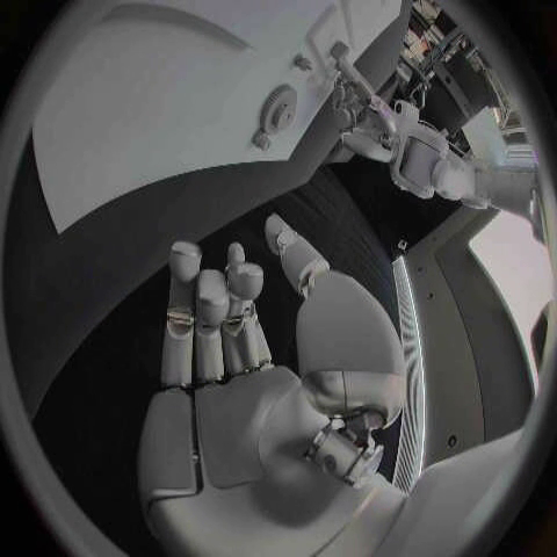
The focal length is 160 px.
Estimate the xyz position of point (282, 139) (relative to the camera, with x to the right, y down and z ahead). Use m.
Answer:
(0.015, -0.194, 0.235)

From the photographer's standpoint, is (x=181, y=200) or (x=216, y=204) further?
(x=216, y=204)

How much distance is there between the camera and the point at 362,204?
2377 mm

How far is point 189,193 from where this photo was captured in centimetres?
17.7

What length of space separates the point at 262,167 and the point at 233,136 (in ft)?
0.478

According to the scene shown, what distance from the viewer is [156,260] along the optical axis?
19.6 centimetres

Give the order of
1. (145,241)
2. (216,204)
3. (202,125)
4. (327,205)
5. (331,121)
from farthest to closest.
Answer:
(327,205)
(331,121)
(216,204)
(145,241)
(202,125)

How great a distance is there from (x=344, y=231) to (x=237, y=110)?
1925 millimetres

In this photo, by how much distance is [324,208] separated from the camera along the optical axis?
1716 millimetres

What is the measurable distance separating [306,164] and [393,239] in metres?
2.768

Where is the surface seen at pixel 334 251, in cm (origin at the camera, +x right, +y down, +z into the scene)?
(63.4, -22.6, 156.2)

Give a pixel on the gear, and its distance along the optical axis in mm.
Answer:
(279,110), 147 mm

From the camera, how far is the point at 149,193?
12.3 cm

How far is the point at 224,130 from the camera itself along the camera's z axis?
0.132 m

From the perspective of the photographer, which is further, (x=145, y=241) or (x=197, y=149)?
(x=145, y=241)

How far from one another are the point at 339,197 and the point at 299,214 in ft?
3.234

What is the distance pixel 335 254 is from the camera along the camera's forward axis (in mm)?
1557

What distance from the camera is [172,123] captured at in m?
0.084
